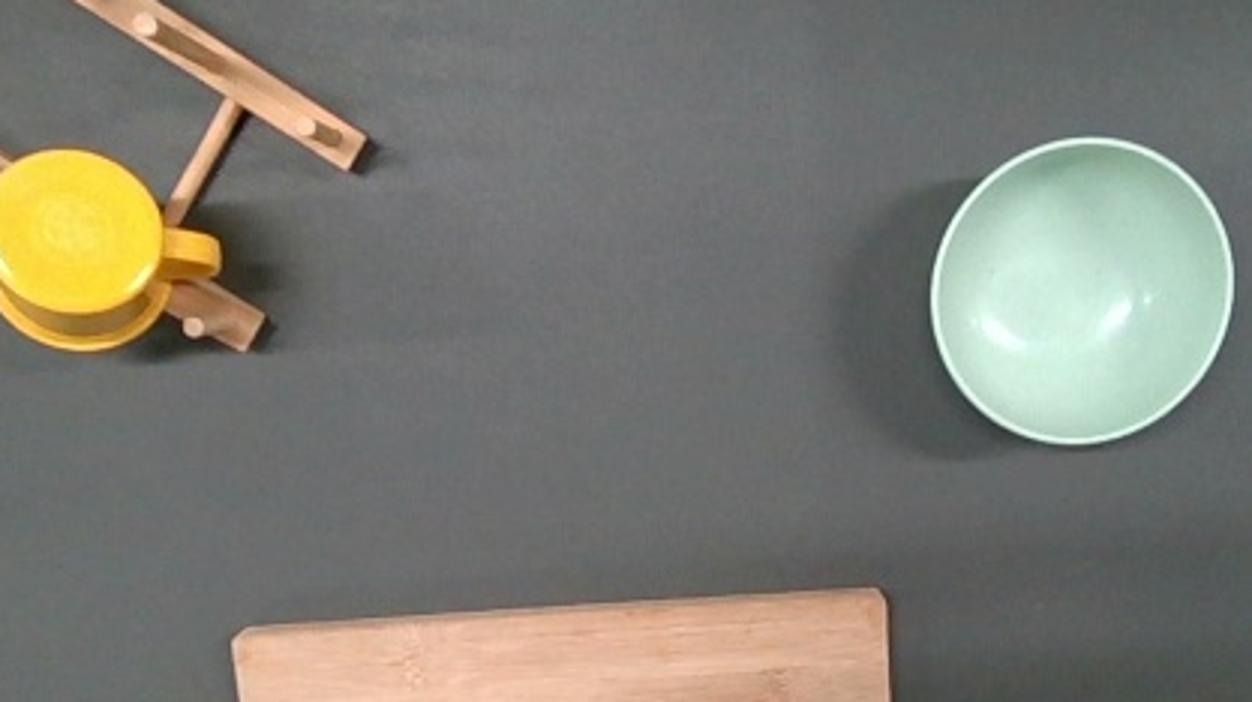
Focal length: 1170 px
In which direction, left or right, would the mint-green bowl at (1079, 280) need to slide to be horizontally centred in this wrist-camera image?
left
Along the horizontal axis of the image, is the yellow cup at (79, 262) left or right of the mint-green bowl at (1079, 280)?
left
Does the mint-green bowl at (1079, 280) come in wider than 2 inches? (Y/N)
Y
